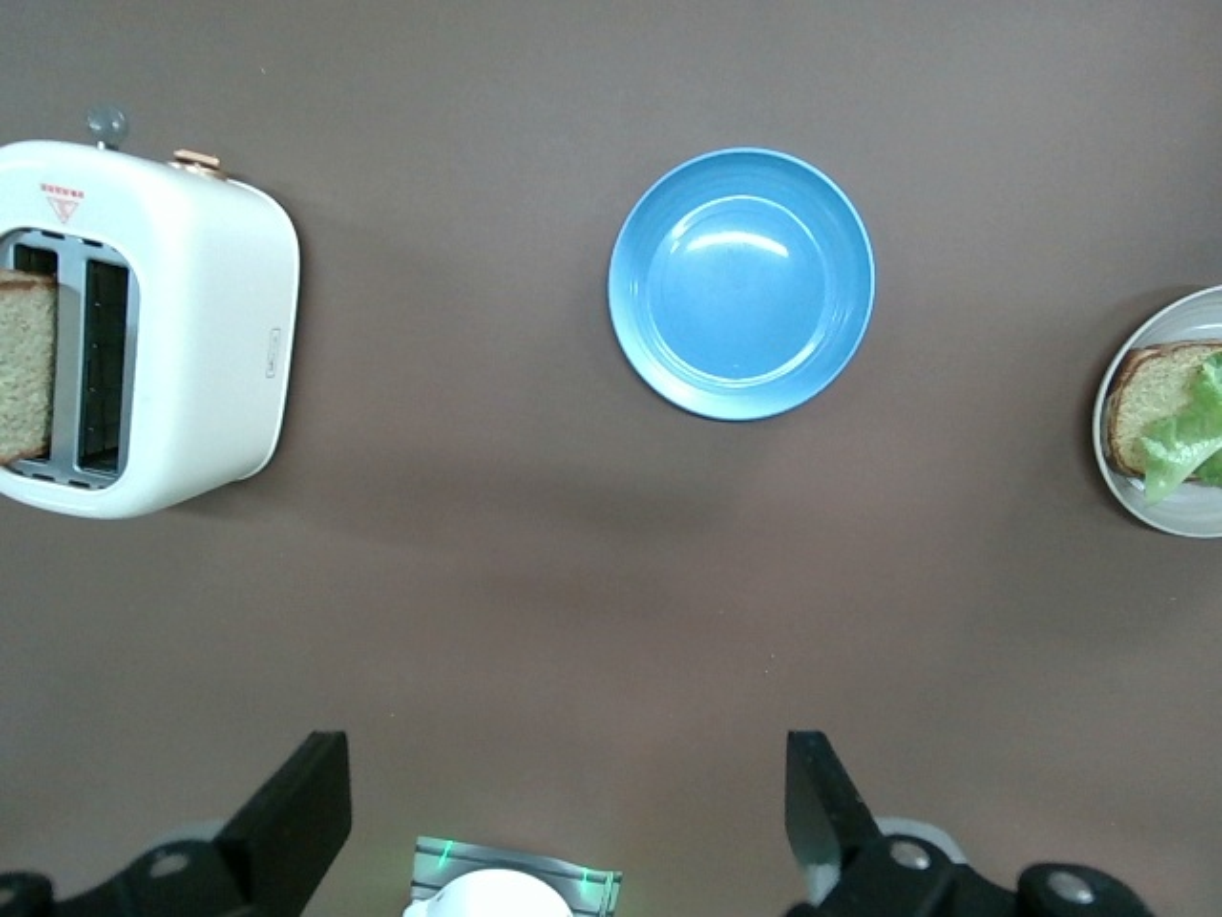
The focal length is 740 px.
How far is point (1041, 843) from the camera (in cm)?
67.8
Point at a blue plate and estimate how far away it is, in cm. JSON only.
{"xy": [739, 285], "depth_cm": 57.4}
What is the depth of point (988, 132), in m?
0.552
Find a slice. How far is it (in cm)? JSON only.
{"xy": [27, 295], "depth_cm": 42.0}
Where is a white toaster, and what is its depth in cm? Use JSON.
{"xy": [172, 258], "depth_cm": 43.1}
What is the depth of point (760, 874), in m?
0.693
